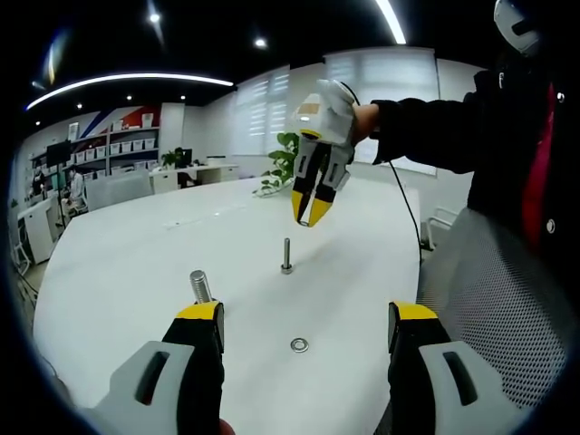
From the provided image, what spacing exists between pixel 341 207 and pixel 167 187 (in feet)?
7.184

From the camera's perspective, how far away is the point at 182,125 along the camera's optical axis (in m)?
3.880

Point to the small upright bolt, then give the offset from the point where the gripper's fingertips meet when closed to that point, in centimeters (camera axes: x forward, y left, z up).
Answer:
[285,256], offset (19.2, 2.5, 0.0)

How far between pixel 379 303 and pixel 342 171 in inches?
7.80

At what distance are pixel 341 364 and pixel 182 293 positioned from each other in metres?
0.234

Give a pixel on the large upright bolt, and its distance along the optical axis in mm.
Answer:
(199, 285), 178 mm

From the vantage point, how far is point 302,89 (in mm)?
2548

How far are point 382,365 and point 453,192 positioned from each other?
7.598 feet

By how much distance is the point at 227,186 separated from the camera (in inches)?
43.06

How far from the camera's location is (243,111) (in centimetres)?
347.7

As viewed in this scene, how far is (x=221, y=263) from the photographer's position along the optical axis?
0.323 metres

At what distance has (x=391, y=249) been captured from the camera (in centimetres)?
41.8

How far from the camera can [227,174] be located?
2575 millimetres

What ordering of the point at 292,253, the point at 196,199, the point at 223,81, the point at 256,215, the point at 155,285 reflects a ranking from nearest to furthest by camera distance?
1. the point at 155,285
2. the point at 292,253
3. the point at 256,215
4. the point at 196,199
5. the point at 223,81

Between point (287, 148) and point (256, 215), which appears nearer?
point (256, 215)

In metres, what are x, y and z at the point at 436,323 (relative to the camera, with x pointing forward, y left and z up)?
(0.070, -0.072, -0.054)

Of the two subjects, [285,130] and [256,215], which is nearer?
[256,215]

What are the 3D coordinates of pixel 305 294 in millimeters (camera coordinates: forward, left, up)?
(265, -10, -108)

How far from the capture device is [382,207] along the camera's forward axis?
81.9 cm

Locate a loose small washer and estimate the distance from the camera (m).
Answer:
(297,345), 0.179 m
